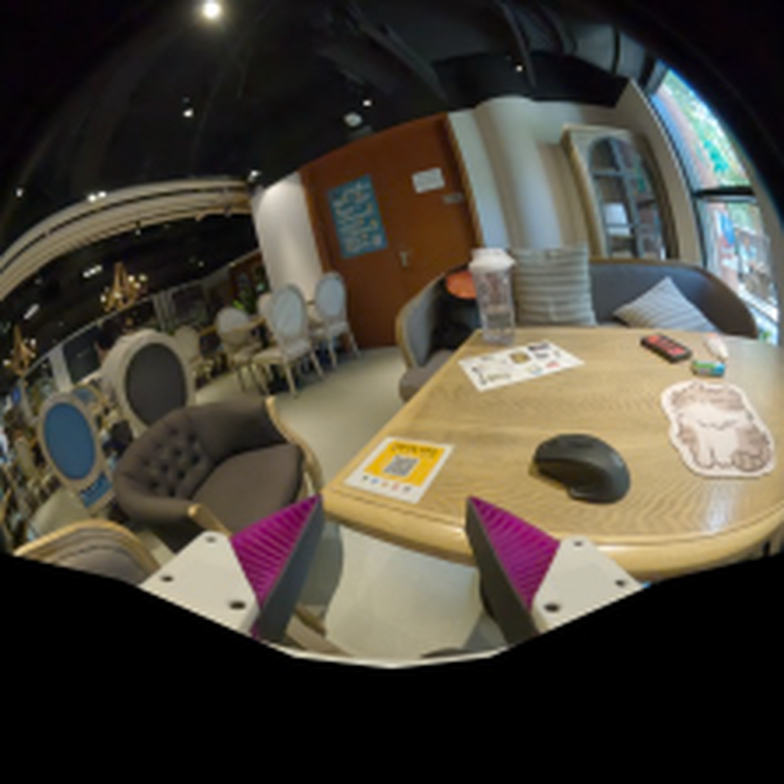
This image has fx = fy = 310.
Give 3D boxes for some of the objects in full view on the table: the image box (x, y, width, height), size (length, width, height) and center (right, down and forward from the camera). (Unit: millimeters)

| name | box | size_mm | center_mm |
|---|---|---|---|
| black computer mouse | [536, 434, 94, 70] | [103, 45, 40] | [190, 77, 250] |

